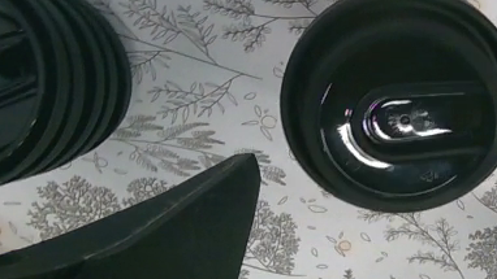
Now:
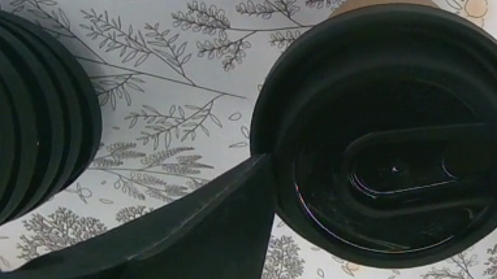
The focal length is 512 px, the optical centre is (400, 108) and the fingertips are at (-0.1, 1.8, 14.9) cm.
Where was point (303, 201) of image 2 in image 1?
[325, 142]
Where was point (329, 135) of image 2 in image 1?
[353, 84]
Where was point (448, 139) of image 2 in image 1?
[448, 96]
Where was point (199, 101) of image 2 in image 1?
[219, 80]
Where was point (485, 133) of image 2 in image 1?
[480, 92]
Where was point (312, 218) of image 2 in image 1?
[331, 159]
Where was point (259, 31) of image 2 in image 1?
[280, 19]
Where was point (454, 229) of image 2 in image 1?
[449, 175]
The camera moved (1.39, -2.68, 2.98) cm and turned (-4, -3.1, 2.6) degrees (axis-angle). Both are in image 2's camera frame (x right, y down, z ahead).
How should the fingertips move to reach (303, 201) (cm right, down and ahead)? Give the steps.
Match in image 1: (325, 142)
Lens distortion: small
Corrected for the turn = (325, 142) rotated by (4, 3.1, -2.6) degrees = (354, 109)
Parallax in y = 109 - 201 = -92 px
Pixels from centre = 109 - 108 = 1 px
Depth = (focal length × move down - pixels from centre × move ahead) / parallax = (512 × (-2.68) - 1 × 2.98) / (-92) = (-1372.16 - 2.98) / (-92) = -1375.14 / (-92) = 14.9 cm
Right of the camera = (x - centre x) × depth / focal length = (303 - 400) × 14.9 / 512 = -2.8 cm
Down from the camera = (y - centre y) × depth / focal length = (201 - 108) × 14.9 / 512 = 2.7 cm
From the fingertips = (right, down, depth) - fingertips = (-2.8, 2.7, 14.9) - (-0.1, 1.8, 14.9) = (-2.7, 0.9, 0.0) cm
Between the fingers? maybe
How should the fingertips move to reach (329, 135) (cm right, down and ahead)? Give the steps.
Match in image 1: (353, 84)
Lens distortion: small
Corrected for the turn = (353, 84) rotated by (4, 3.1, -2.6) degrees = (379, 50)
Parallax in y = 50 - 135 = -85 px
Pixels from centre = 50 - 108 = -58 px
Depth = (focal length × move down - pixels from centre × move ahead) / parallax = (512 × (-2.68) - (-58) × 2.98) / (-85) = (-1372.16 - (-172.84)) / (-85) = -1199.32 / (-85) = 14.1 cm
Right of the camera = (x - centre x) × depth / focal length = (329 - 400) × 14.1 / 512 = -2.0 cm
Down from the camera = (y - centre y) × depth / focal length = (135 - 108) × 14.1 / 512 = 0.7 cm
From the fingertips = (right, down, depth) - fingertips = (-2.0, 0.7, 14.1) - (-0.1, 1.8, 14.9) = (-1.9, -1.1, -0.8) cm
Between the fingers? maybe
